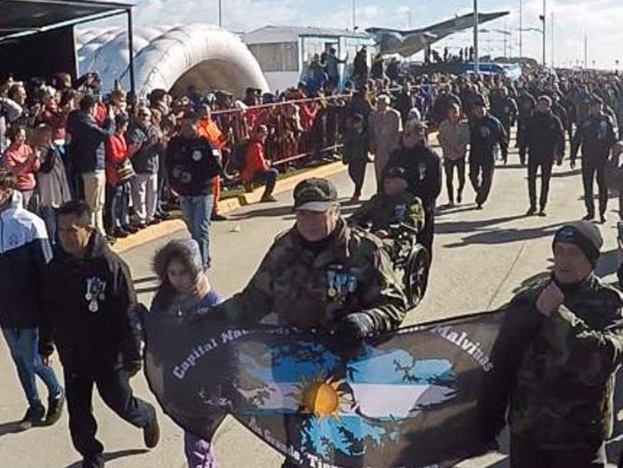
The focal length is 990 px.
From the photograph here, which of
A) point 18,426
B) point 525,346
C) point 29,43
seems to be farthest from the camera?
point 29,43

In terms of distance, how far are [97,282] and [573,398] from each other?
2882 mm

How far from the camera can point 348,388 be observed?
15.5 ft

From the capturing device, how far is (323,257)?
4868mm

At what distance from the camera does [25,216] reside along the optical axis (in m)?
6.71

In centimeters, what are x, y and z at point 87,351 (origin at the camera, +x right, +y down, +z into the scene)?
(-128, 68, 584)

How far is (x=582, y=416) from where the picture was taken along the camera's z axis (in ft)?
14.1

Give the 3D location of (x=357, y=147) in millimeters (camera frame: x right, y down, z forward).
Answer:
(729, -1358, 15734)

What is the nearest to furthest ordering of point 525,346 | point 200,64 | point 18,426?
point 525,346
point 18,426
point 200,64

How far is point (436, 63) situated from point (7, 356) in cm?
4207

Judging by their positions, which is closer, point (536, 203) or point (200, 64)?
point (536, 203)

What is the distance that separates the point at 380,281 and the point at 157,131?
30.3 ft

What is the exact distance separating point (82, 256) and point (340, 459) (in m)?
2.07

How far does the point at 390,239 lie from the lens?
729 cm

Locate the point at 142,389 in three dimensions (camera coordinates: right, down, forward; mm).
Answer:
(-1286, 1187, 7701)

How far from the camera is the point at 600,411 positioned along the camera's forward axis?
4.33 metres

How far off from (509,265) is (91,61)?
18.1 m

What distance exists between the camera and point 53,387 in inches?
275

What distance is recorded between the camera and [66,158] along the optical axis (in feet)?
39.4

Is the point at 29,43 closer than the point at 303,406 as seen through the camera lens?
No

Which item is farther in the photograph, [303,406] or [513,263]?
[513,263]

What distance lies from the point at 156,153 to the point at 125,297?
7.88 metres

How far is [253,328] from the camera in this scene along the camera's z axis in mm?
4838
